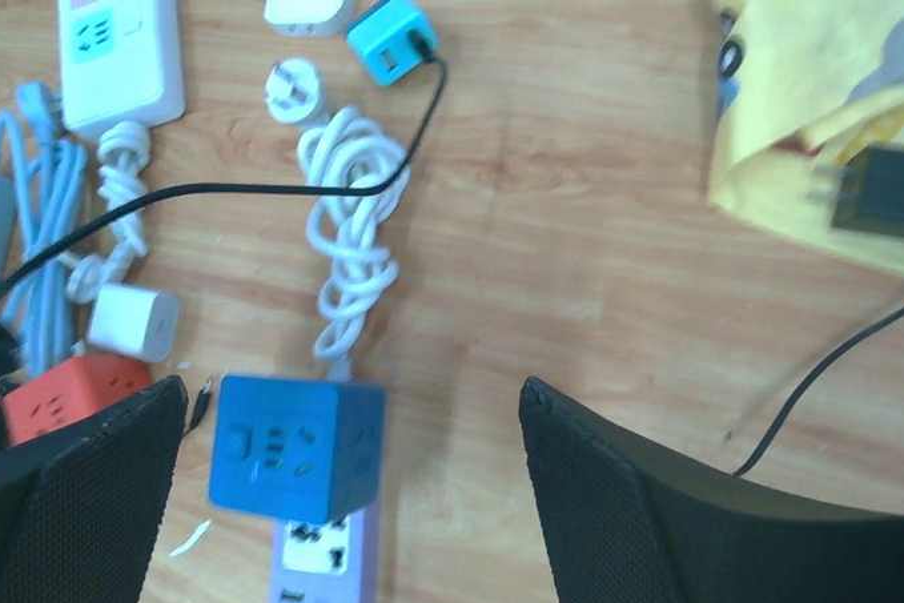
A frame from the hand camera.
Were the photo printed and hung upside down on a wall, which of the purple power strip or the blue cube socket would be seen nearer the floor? The blue cube socket.
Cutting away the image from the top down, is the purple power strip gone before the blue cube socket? No.
